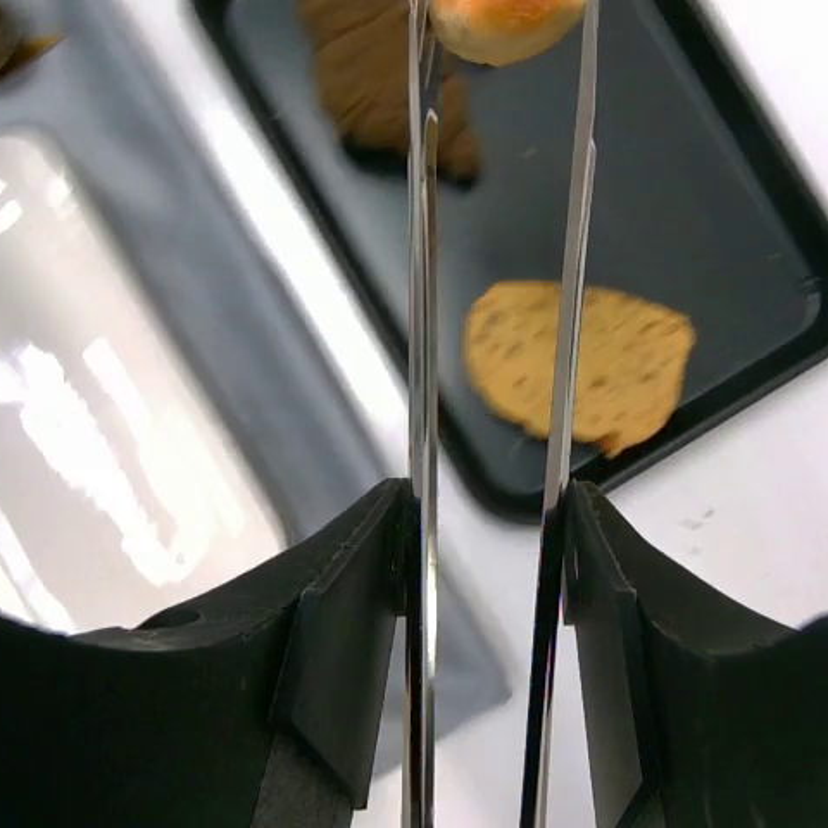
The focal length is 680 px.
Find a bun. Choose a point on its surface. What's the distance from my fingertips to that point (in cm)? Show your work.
Where the fingertips would meet: pixel (487, 496), depth: about 14.9 cm
Bun: pixel (501, 33), depth: about 18.4 cm
Ahead = object depth - fingertip depth = 18.4 - 14.9 = 3.5 cm
Right of the fingertips: about 0.2 cm
Down from the fingertips: about -12.2 cm
Total distance = sqrt(ahead^2 + right^2 + down^2) = sqrt(3.5^2 + 0.2^2 + (-12.2)^2) = 12.7 cm
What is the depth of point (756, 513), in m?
0.36
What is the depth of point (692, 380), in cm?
36.5
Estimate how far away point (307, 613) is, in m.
0.08
